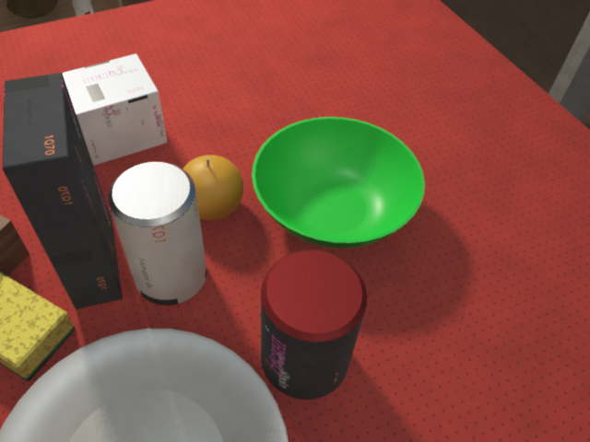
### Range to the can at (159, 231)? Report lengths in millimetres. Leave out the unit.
409

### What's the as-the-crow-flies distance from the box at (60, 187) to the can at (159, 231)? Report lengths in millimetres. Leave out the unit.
76

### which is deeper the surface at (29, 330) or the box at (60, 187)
surface at (29, 330)

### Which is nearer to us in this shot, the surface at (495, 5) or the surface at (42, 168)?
surface at (42, 168)

